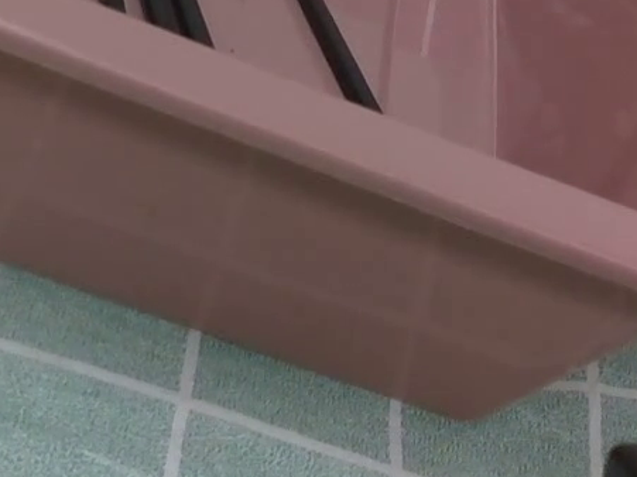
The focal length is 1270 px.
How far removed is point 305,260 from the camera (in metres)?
0.237

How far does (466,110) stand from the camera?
0.365m

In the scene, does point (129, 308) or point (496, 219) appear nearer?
point (496, 219)

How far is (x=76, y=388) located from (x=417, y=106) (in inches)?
5.82

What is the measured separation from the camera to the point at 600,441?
0.980ft

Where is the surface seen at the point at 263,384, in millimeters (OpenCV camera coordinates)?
(-12, 31, 270)

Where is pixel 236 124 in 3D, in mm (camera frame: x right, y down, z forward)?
(-12, -17, 190)

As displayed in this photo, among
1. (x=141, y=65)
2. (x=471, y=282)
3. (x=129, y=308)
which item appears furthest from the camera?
(x=129, y=308)

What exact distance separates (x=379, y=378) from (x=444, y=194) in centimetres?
8.6

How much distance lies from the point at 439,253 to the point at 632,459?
4.45 inches

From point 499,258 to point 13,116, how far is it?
0.087 meters

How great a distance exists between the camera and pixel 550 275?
0.736 ft

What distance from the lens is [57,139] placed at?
8.55 inches

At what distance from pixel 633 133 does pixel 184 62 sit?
146 millimetres

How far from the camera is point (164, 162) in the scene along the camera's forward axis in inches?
8.56

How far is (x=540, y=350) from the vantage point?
25.0 cm

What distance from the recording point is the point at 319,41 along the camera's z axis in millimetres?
357

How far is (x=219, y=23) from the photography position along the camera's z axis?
346 millimetres

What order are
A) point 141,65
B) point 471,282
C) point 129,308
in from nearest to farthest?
point 141,65 → point 471,282 → point 129,308

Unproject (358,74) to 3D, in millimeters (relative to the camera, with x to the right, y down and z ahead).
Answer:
(11, -45, 350)

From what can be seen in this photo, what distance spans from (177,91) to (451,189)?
0.147 ft

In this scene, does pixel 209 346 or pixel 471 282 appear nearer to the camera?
pixel 471 282

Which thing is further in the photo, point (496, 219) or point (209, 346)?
point (209, 346)
